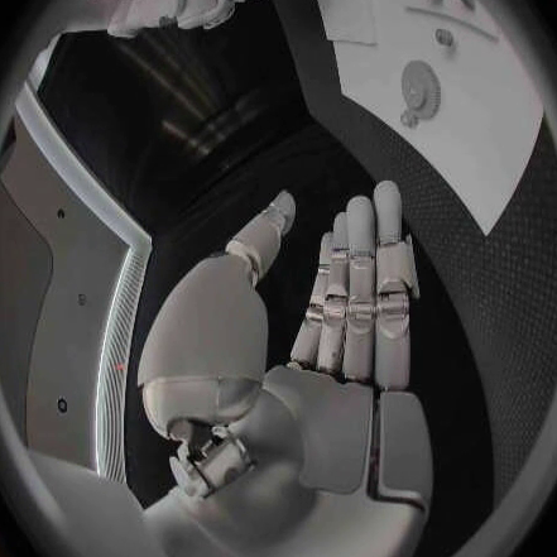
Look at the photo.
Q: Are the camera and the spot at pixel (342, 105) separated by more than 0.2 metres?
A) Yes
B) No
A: A
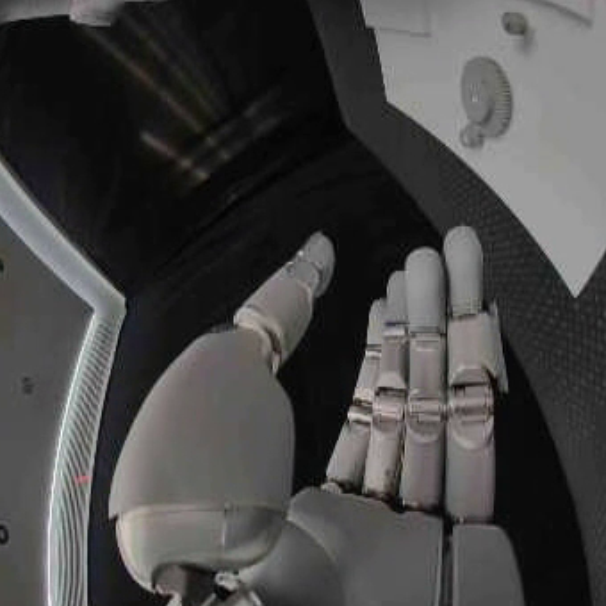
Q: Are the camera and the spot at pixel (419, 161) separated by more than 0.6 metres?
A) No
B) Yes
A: A
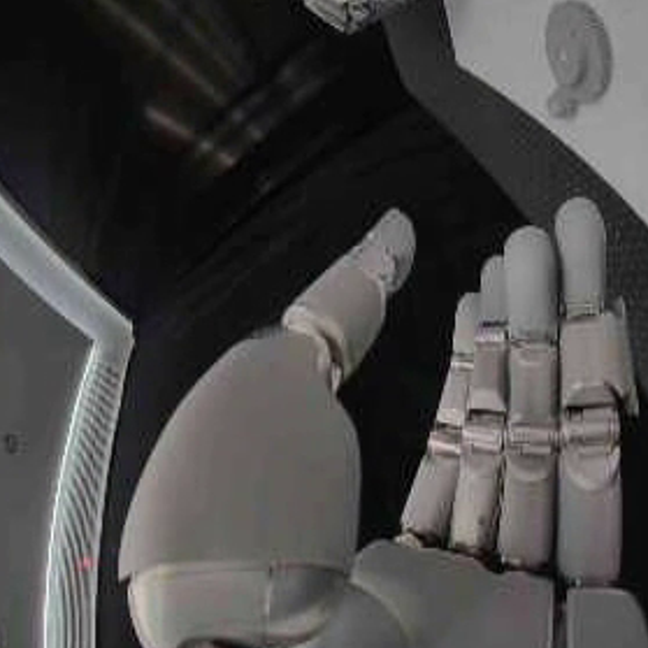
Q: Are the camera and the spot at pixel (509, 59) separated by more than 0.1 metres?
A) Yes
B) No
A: A
